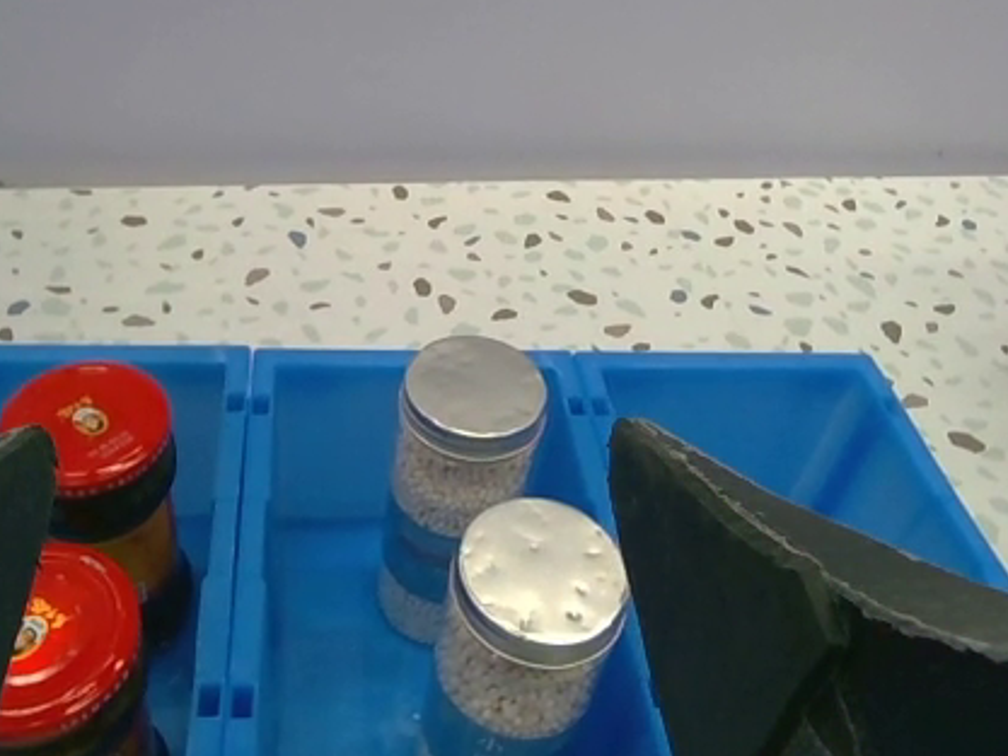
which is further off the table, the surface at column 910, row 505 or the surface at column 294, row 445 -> The surface at column 910, row 505.
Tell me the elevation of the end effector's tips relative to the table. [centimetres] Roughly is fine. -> 30 cm.
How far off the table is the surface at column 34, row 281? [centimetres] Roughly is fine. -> 0 cm.
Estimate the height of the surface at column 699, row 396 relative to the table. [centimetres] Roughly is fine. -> 10 cm.
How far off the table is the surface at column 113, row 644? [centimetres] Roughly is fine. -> 14 cm.
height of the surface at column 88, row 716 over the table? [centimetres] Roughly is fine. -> 13 cm.
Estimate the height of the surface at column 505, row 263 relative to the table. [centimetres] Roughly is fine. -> 0 cm.
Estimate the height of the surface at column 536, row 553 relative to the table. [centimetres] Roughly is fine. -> 15 cm.
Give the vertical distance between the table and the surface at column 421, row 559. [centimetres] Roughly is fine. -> 7 cm.
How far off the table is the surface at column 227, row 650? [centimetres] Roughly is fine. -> 11 cm.
